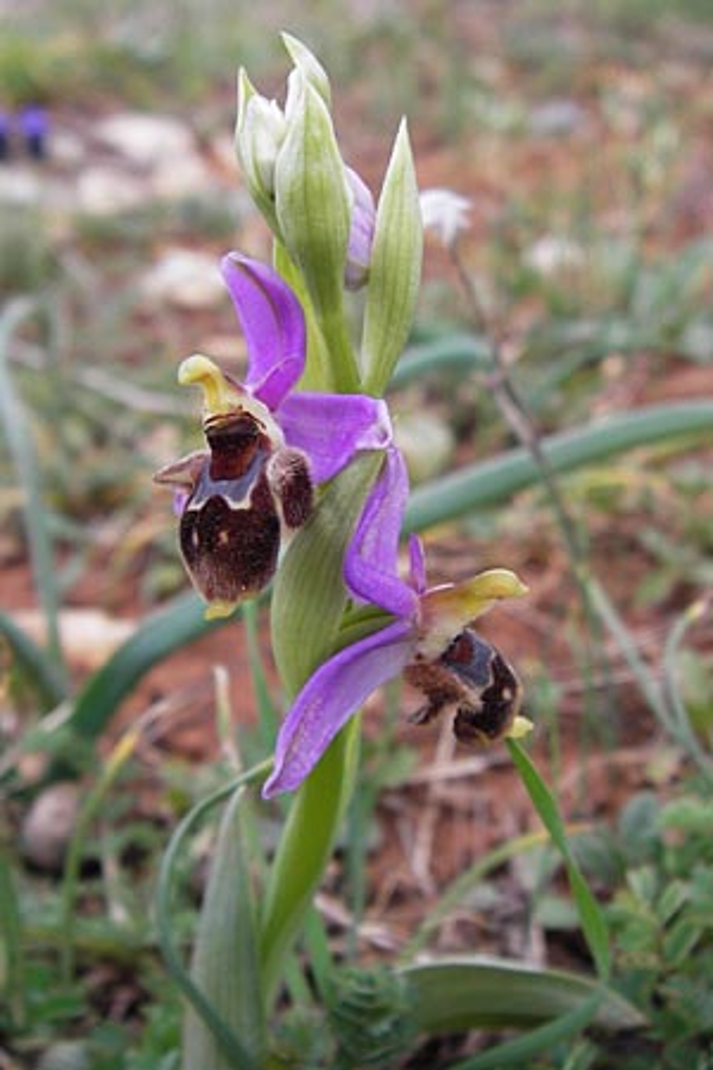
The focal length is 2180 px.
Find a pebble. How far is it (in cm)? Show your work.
Pixel: (146, 136)
Opposite edges: (93, 131), (193, 143)
Span in pixels = sqrt((193 - 93)^2 + (143 - 131)^2) = 101 px
Actual span ≈ 2.3 cm
Depth = focal length * actual span / span in pixels = 2180 * 2.3 / 101 = 49.6 cm
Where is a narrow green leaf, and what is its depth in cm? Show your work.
Pixel: (393, 269)
Opposite edges: (379, 395), (405, 124)
Span in pixels = sqrt((405 - 379)^2 + (395 - 124)^2) = 272 px
Actual span ≈ 1.8 cm
Depth = focal length * actual span / span in pixels = 2180 * 1.8 / 272 = 14.4 cm
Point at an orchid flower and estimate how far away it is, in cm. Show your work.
Pixel: (260, 443)
Opposite edges: (222, 614), (284, 281)
Span in pixels = sqrt((284 - 222)^2 + (614 - 281)^2) = 339 px
Actual span ≈ 2.1 cm
Depth = focal length * actual span / span in pixels = 2180 * 2.1 / 339 = 13.5 cm
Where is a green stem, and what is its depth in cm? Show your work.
Pixel: (305, 850)
Opposite edges: (267, 1006), (352, 719)
Span in pixels = sqrt((352 - 267)^2 + (1006 - 719)^2) = 299 px
Actual span ≈ 2.1 cm
Depth = focal length * actual span / span in pixels = 2180 * 2.1 / 299 = 15.3 cm
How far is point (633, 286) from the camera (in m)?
0.315
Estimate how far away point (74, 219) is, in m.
0.399
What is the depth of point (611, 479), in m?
0.253
